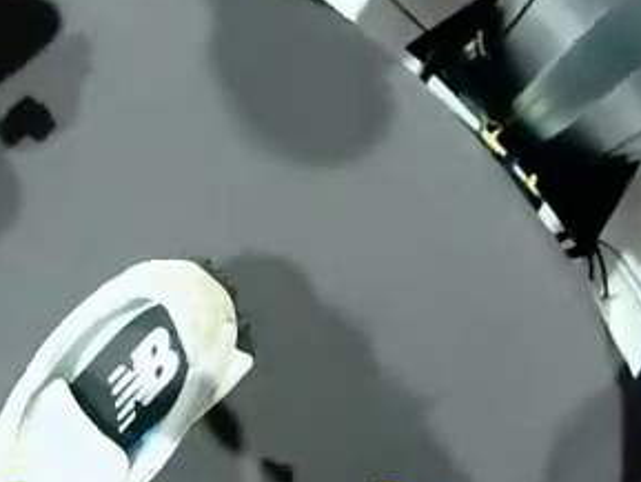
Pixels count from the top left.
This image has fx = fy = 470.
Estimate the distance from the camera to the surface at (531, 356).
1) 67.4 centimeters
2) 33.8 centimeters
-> 2
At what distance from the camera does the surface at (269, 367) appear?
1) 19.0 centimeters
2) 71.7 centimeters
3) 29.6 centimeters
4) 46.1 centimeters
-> 3
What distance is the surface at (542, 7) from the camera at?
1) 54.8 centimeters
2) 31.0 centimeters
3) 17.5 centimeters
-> 1
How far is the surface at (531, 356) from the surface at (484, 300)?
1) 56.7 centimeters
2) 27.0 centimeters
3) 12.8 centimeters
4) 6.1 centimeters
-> 4
